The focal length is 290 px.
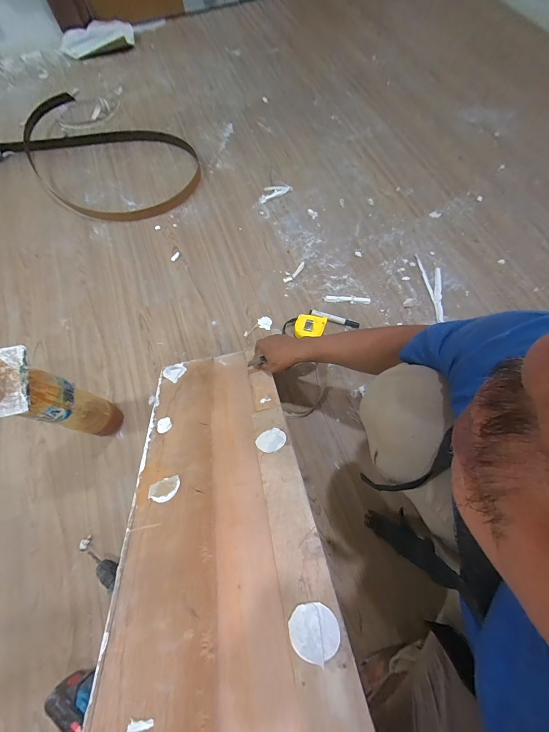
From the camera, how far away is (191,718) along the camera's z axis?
27.8cm

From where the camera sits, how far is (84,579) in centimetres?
61.2

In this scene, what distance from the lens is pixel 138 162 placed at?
3.514 feet

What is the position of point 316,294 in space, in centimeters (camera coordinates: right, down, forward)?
(12.3, -20.9, 85.1)

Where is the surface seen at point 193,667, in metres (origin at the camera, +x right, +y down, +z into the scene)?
(-0.085, 0.317, 0.307)

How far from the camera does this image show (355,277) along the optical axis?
870 mm

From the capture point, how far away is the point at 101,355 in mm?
799

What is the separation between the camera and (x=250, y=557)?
387 millimetres

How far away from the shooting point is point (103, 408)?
0.645m

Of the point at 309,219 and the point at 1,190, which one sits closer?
the point at 309,219

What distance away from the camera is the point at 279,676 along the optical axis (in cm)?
29.2

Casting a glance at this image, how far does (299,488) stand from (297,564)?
0.101 m

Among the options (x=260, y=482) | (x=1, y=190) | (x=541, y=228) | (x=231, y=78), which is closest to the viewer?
(x=260, y=482)

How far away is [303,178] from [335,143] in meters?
0.252

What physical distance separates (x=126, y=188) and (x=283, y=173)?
0.555m

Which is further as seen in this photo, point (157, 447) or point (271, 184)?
point (271, 184)

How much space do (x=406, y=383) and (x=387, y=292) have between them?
1.862 feet

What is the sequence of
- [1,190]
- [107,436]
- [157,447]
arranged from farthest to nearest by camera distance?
[1,190]
[107,436]
[157,447]

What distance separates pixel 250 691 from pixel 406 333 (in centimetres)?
48.7

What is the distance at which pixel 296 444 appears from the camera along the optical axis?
0.701m

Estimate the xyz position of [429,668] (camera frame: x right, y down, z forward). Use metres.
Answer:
(0.178, 0.348, 0.335)

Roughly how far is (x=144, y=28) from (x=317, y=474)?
2173 mm
